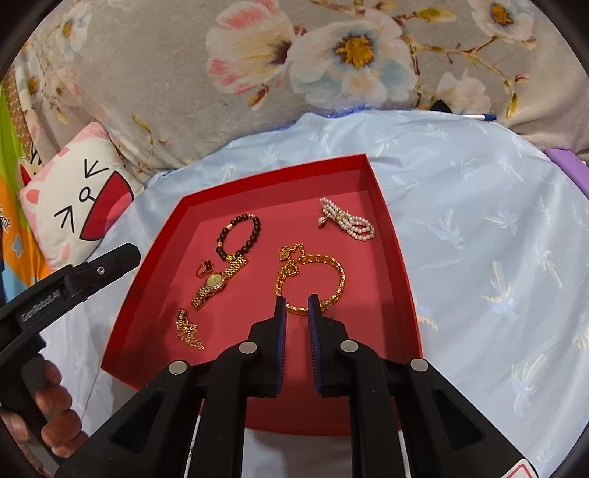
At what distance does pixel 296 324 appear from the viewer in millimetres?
173

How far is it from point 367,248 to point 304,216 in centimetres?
8.5

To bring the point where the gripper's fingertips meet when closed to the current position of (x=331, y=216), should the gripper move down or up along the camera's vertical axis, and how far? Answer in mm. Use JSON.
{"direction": "up", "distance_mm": 68}

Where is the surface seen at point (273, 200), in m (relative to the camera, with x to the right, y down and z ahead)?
(-0.028, -0.058, 0.277)

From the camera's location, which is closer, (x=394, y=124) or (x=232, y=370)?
(x=232, y=370)

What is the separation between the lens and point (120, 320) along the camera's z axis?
6.38 inches

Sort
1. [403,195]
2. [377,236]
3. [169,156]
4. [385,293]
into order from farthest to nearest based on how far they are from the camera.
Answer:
[169,156] → [403,195] → [377,236] → [385,293]

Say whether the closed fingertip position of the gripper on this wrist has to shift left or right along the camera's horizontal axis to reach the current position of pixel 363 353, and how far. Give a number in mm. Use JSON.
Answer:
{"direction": "right", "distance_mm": 23}

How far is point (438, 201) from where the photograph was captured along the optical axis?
0.21 meters

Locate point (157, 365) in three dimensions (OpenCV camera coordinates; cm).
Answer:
(-13.7, 11.7, 17.3)

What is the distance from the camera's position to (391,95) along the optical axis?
0.33 meters

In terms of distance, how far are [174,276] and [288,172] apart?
18.4 cm

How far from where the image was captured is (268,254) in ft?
0.76

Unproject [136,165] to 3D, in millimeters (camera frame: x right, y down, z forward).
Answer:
(-462, -238, 511)

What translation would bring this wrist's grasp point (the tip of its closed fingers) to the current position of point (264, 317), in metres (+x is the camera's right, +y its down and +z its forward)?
(-0.028, 0.022, 0.056)

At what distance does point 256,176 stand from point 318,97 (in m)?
0.24

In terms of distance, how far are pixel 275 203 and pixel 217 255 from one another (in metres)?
0.10

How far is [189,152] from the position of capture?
47.4 cm

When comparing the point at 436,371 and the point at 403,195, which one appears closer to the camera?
the point at 436,371

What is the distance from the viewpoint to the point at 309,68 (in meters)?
0.30

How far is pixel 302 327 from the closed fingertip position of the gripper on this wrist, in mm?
48

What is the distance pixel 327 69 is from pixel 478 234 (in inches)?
13.60

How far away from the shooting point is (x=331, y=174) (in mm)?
244

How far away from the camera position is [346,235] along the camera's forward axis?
218 mm

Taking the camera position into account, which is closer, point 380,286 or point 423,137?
point 380,286

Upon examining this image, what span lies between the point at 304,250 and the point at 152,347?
19.2 centimetres

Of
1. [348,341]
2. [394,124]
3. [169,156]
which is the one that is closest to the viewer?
[348,341]
